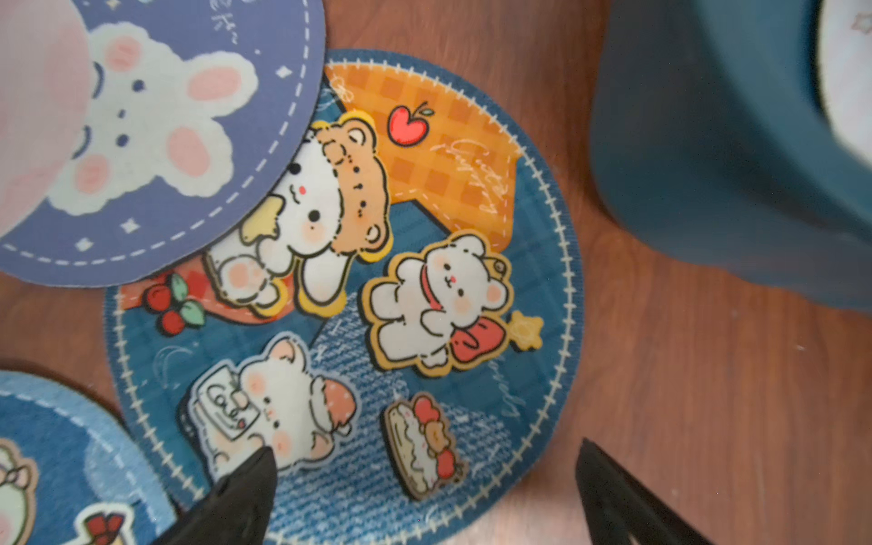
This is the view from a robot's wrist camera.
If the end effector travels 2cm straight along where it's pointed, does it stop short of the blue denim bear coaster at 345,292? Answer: yep
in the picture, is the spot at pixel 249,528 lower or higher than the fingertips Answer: In the picture, the spot at pixel 249,528 appears lower than the fingertips.
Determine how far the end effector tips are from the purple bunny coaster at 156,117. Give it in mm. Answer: I'd put it at 158mm.
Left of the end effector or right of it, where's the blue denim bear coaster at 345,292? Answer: I'm going with left.
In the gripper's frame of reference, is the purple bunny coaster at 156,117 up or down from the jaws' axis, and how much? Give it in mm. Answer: It's 87mm up.
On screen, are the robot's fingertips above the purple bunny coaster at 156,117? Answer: Nope.
